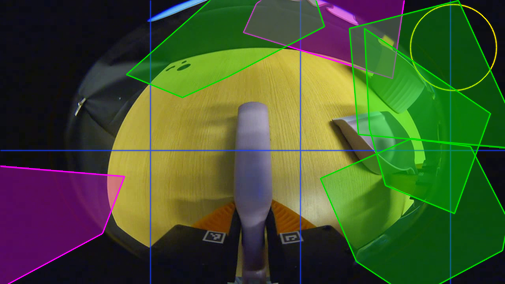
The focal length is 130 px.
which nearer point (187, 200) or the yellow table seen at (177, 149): point (187, 200)
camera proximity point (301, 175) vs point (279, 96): point (301, 175)
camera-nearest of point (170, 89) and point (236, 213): point (236, 213)
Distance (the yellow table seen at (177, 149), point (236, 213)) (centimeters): 15
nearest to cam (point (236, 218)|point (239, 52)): point (236, 218)
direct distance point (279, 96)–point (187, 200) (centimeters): 25
